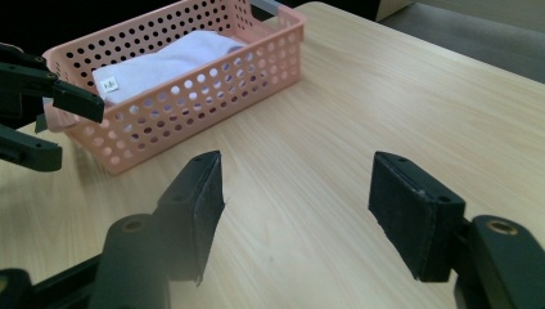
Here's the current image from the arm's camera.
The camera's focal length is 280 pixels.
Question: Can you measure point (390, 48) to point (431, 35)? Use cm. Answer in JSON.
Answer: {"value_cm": 155.5}

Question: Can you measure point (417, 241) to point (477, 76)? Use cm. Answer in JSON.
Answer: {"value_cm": 36.7}

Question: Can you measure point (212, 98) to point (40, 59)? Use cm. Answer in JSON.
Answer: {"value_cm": 15.9}

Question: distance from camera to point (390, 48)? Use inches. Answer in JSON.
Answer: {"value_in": 16.3}

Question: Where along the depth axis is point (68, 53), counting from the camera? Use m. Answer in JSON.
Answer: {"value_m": 0.401}

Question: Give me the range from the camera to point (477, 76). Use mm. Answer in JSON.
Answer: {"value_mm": 345}

